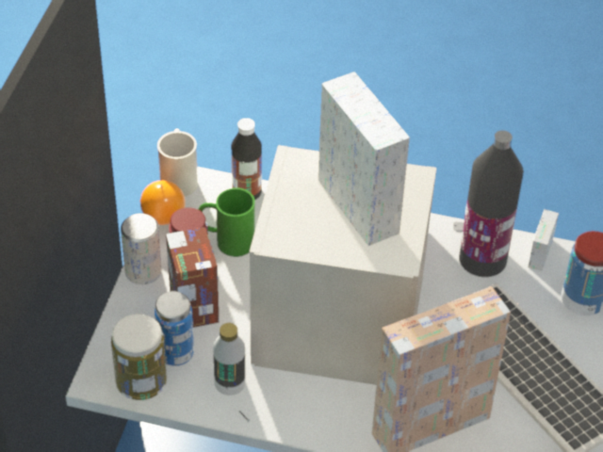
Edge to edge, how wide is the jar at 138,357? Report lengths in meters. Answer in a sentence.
My estimate is 0.08 metres.
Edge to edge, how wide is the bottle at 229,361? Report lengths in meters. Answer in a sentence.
My estimate is 0.05 metres.
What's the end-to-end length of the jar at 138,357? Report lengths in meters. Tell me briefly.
close to 0.15 metres
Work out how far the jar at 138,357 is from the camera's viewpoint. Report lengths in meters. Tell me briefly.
Roughly 2.45 metres.
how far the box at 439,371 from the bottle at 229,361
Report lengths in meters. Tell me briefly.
About 0.36 metres, straight-line.
